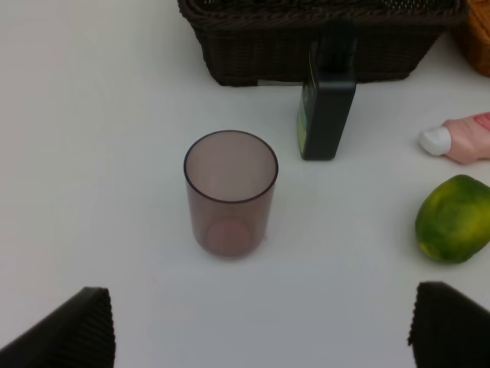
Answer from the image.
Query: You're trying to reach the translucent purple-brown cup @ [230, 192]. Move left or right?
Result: left
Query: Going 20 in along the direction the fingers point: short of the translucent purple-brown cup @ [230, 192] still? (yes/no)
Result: no
